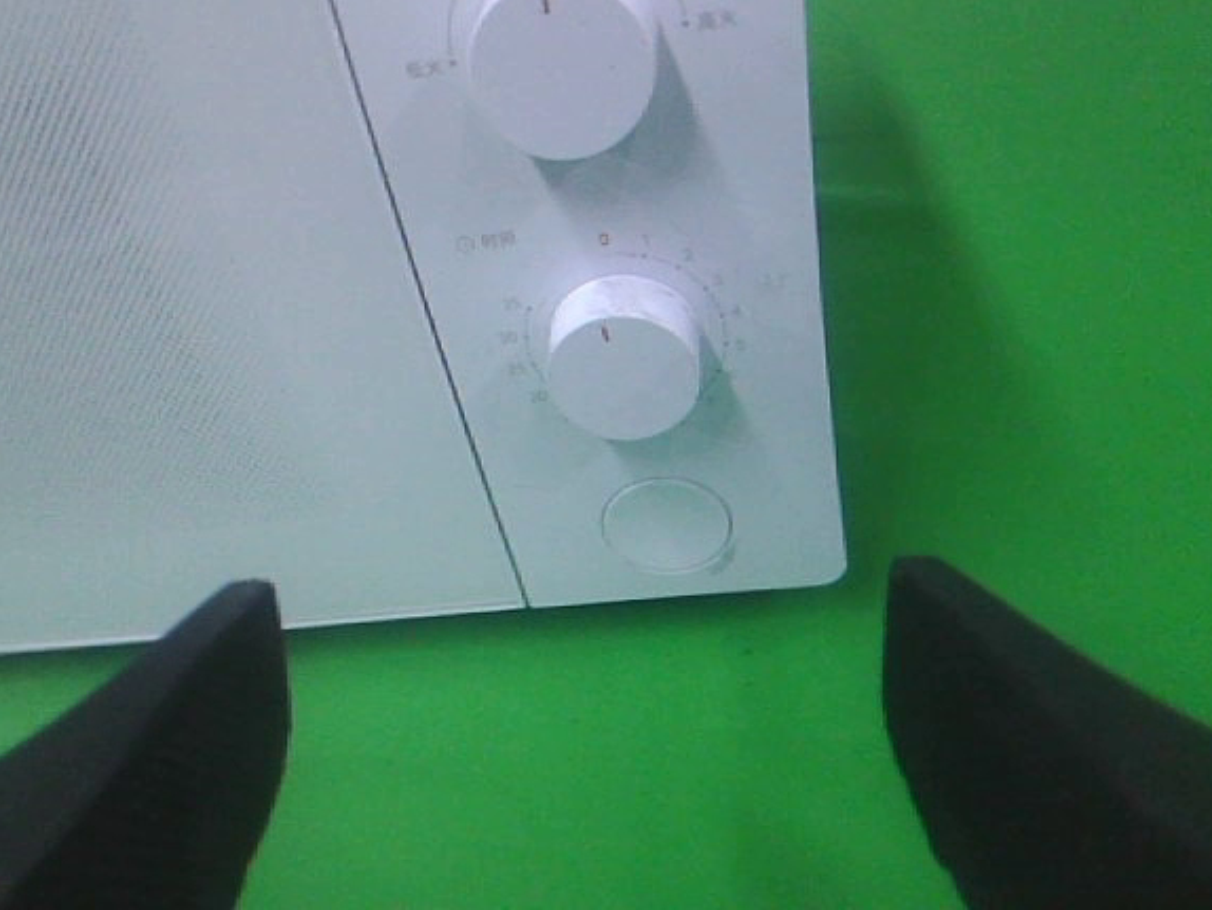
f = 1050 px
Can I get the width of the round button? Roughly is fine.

35 mm.

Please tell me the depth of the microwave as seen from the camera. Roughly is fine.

249 mm.

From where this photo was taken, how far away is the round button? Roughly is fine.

289 mm.

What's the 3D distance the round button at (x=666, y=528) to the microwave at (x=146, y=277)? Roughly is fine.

147 mm.

